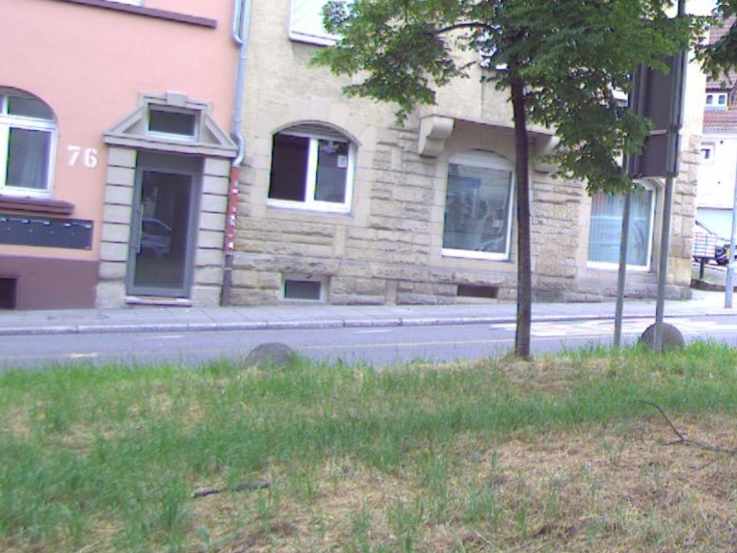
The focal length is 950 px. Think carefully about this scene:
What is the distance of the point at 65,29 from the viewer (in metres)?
16.9

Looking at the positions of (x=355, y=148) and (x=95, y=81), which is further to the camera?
(x=355, y=148)

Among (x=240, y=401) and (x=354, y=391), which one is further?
(x=354, y=391)

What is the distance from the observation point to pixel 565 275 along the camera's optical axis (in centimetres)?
1965

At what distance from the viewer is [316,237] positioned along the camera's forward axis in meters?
18.2

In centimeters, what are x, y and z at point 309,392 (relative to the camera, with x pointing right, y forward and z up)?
(-36, 669, -75)

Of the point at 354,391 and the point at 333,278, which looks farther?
the point at 333,278

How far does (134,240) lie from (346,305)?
12.5 feet

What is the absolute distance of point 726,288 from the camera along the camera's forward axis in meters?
21.8

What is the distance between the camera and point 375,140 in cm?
1841

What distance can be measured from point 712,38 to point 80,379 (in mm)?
4840

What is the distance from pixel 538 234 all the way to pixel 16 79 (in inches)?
378

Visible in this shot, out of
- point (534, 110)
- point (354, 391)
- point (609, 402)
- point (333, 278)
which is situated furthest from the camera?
point (333, 278)

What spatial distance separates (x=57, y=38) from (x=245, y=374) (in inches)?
446

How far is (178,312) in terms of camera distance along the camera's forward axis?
15.6 metres

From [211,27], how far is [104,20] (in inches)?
65.5

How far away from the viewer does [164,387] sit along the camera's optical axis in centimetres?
694

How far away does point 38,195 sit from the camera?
17.0 meters

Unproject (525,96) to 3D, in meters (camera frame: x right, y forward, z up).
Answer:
(1.41, 8.50, 1.57)

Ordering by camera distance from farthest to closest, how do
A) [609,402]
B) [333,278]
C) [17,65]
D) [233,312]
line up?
[333,278], [17,65], [233,312], [609,402]

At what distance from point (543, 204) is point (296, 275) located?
5199mm

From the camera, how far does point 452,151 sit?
63.1ft

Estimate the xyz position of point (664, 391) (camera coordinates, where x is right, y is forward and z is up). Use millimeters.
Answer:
(1985, 6193, -761)
